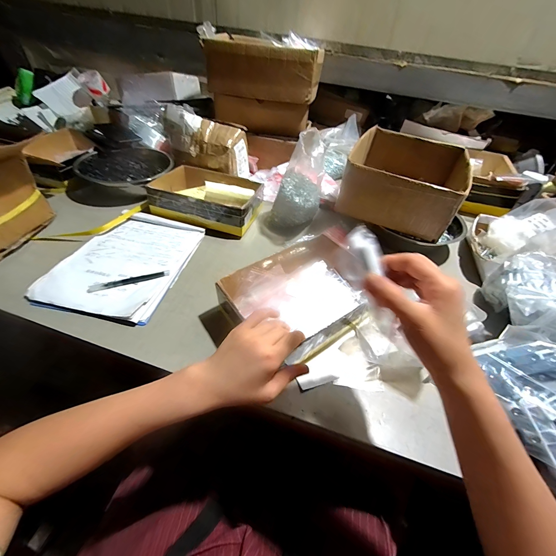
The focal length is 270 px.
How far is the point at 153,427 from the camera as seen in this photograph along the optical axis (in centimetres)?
29.1

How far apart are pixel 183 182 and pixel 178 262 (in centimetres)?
29.5

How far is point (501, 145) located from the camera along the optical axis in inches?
36.68

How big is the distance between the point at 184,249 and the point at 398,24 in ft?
2.871

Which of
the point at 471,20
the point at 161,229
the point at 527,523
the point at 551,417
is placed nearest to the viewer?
the point at 527,523

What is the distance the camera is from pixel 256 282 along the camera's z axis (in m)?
0.514

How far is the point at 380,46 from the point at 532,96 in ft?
1.515

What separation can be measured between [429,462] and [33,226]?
83.5cm

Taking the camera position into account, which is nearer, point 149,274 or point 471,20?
point 149,274

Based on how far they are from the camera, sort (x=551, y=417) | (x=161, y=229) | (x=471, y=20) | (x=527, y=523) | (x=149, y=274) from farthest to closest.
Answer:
1. (x=471, y=20)
2. (x=161, y=229)
3. (x=149, y=274)
4. (x=551, y=417)
5. (x=527, y=523)

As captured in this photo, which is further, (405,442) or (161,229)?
(161,229)

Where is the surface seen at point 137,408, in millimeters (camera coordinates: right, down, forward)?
(-152, 141, 293)

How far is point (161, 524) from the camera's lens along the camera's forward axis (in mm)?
384

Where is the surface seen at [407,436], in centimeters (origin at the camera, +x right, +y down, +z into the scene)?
(17.9, 22.0, 37.6)

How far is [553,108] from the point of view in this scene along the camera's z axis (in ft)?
2.639

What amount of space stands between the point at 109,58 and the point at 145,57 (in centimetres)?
16.7

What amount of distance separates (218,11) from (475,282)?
1.101 meters

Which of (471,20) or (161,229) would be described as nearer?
(161,229)

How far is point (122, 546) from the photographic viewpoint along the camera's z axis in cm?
37.2

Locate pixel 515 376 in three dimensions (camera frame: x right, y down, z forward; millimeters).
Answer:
(335, 139, 382)

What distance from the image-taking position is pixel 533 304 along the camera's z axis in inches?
16.06

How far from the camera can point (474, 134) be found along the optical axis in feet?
2.948

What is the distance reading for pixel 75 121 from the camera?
1.041 metres
